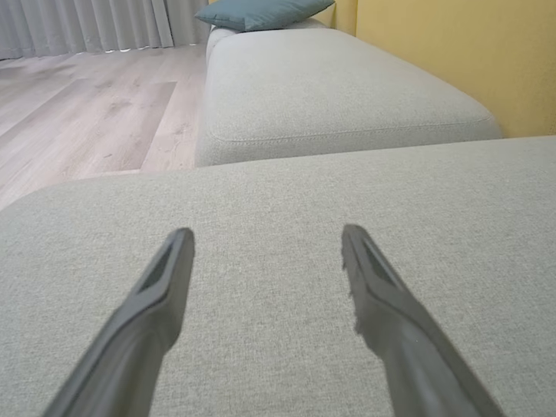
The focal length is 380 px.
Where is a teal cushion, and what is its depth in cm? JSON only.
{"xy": [270, 7], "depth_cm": 159.3}
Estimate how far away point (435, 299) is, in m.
0.254
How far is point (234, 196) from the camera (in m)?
0.390
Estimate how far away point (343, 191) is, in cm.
38.0
